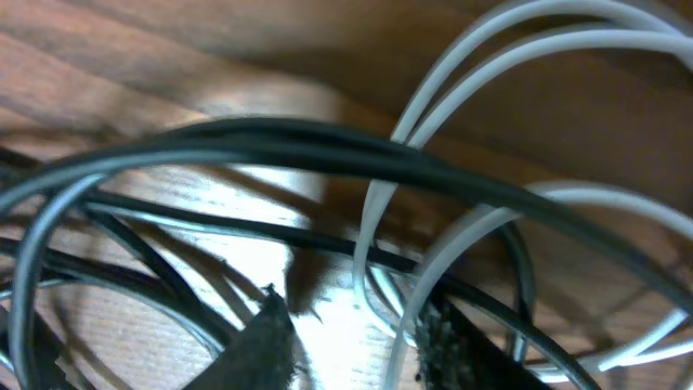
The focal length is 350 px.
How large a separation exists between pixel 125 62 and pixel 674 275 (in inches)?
5.65

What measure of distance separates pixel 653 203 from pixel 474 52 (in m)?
0.055

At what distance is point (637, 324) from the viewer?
0.311 feet

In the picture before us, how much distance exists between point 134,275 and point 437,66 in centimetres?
9.9

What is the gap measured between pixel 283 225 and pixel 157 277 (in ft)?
0.137

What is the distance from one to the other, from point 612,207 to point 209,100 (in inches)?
3.89

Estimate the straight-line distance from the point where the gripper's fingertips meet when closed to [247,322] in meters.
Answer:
0.031

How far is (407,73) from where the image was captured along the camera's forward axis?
0.250 ft

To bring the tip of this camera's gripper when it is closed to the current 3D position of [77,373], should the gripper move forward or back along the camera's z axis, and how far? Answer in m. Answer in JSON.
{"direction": "forward", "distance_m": 0.024}

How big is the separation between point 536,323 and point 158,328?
11.3cm

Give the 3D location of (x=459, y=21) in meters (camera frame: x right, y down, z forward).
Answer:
(0.024, -0.035, 0.072)

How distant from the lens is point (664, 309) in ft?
0.303

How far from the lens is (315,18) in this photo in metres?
0.074

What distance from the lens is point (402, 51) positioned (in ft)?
0.245

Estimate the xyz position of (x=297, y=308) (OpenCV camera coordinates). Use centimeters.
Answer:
(-1.3, 3.3, 10.2)

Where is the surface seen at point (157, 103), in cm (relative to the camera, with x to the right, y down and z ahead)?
(-4.4, -2.1, 8.3)

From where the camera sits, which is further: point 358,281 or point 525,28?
point 358,281

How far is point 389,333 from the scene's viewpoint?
0.101 meters

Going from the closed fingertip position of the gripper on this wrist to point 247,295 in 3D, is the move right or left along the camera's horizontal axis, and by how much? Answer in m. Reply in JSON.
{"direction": "left", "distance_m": 0.028}

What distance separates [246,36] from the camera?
0.076m

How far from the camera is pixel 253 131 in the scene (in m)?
0.080

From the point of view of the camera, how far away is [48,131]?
0.088 meters

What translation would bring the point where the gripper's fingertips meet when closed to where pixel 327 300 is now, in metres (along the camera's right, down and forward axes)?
(-0.004, -0.004, 0.005)
